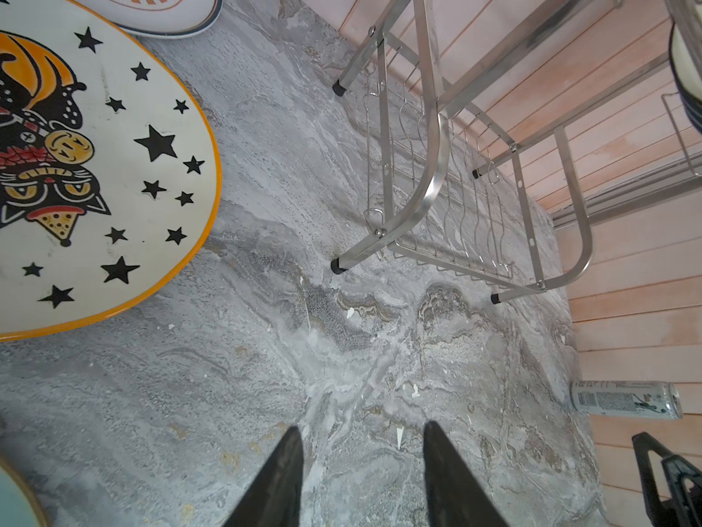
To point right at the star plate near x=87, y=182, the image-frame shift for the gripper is up.
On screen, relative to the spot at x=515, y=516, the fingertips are higher.
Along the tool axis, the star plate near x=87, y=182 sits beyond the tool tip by 14.4 centimetres.
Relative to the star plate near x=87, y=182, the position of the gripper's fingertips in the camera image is lower.
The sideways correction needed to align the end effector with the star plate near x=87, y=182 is 18.4 centimetres to the left.
